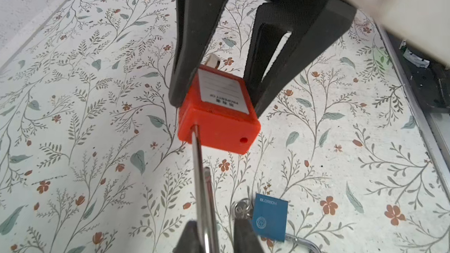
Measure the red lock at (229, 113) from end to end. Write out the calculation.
Real span ≈ 3.9 cm
Opposite edges: (184, 100), (260, 123)
Span in the image = √((260 - 184)² + (123 - 100)²) = 79 px
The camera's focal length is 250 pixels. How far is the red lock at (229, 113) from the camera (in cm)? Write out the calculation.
Distance = focal length · real span / span in the image = 250 · 3.9 / 79 = 12.3 cm
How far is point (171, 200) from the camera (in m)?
0.293
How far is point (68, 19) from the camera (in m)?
0.585
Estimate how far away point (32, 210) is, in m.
0.305
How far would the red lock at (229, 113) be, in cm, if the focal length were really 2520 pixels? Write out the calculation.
Distance = focal length · real span / span in the image = 2520 · 3.9 / 79 = 124.4 cm
